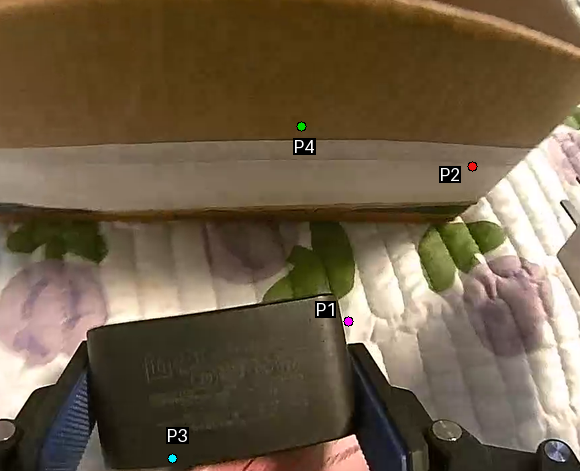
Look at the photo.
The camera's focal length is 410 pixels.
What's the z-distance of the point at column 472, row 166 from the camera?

13.2 centimeters

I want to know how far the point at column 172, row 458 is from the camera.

8.3 centimeters

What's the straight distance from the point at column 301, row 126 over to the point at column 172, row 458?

8.7 centimeters

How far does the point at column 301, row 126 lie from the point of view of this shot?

10.3 centimeters

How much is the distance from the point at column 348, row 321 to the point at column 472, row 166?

7.4 centimeters

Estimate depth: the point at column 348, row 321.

15.8 centimeters

